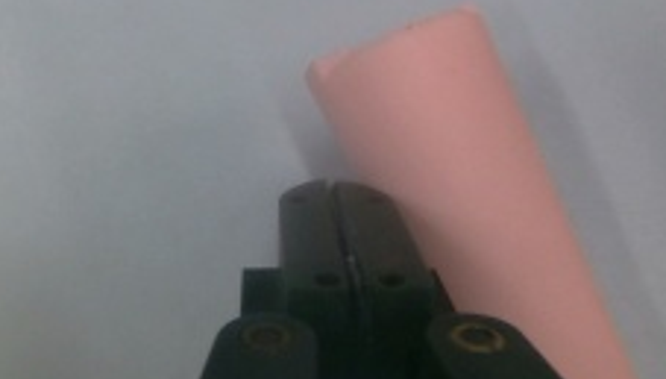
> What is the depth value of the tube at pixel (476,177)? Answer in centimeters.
8.3 cm.
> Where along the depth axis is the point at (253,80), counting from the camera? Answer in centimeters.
13.4 cm.
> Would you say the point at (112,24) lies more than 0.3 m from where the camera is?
No.
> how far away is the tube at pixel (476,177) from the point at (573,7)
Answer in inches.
2.8 in.
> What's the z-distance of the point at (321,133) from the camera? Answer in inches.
5.1 in.
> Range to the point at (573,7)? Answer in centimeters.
13.5 cm.
